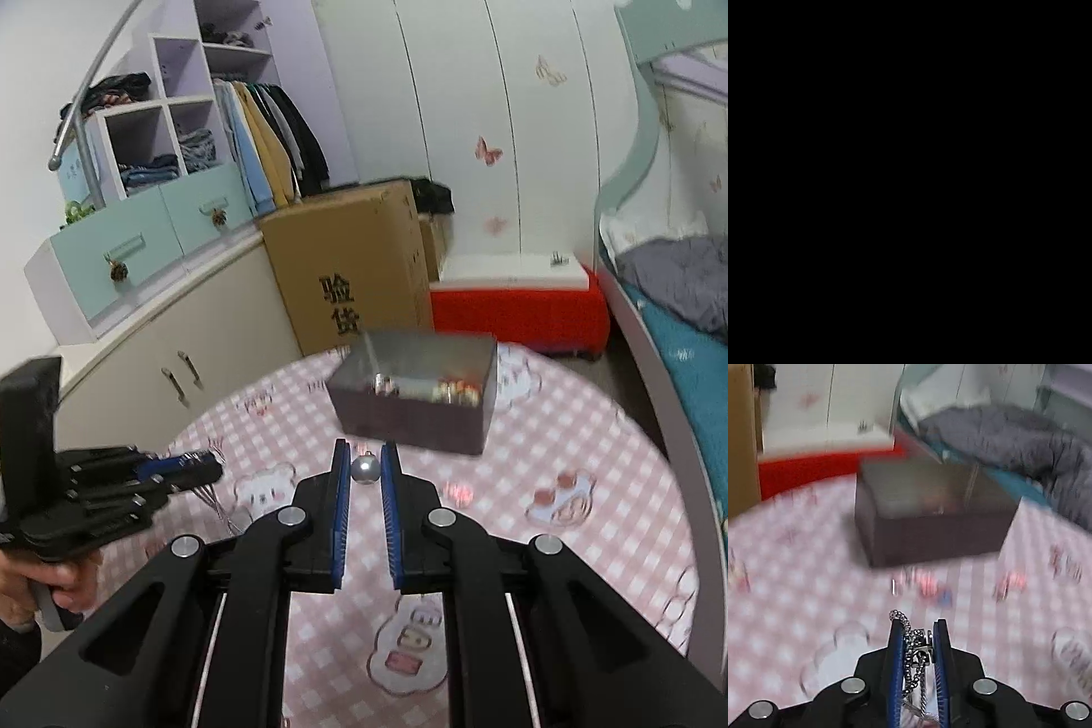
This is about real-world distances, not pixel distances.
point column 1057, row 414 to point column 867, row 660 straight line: 236.2cm.
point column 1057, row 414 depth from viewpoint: 190.5cm.
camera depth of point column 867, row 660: 9.7cm.
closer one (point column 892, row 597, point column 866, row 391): Point column 892, row 597.
